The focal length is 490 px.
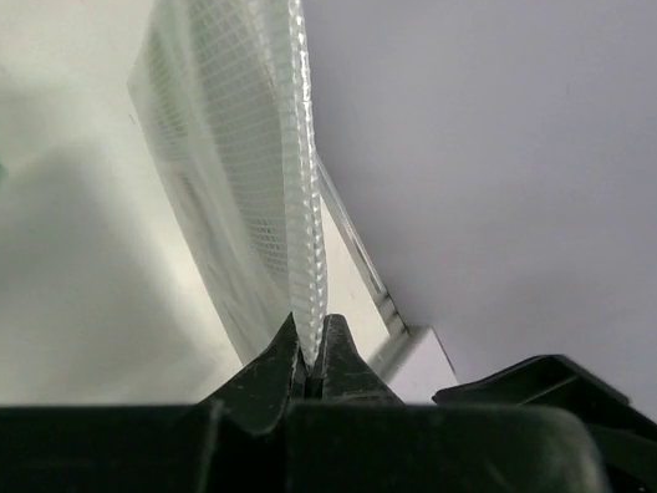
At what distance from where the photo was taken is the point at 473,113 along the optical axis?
55.1 cm

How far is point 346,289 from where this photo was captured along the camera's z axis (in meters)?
0.63

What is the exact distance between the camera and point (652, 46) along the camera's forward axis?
43.6cm

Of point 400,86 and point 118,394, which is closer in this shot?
point 118,394

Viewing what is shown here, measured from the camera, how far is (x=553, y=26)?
0.47 m

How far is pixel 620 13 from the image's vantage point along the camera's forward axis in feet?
1.44

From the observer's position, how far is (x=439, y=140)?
0.59 m

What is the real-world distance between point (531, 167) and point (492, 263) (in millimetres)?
138

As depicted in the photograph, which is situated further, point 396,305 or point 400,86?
point 396,305

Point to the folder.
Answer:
(243, 153)

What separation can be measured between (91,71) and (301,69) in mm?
412

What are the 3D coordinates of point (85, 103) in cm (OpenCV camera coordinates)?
(-21.5, -12.6, 43.8)

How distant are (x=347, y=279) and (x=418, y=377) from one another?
0.620 ft

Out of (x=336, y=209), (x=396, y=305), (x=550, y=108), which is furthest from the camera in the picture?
(x=396, y=305)

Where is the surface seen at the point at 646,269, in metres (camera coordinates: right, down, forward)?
(0.347, 0.025, 0.521)

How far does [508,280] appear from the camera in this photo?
24.54 inches

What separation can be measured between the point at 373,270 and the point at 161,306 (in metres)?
0.34

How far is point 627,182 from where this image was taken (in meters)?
0.49
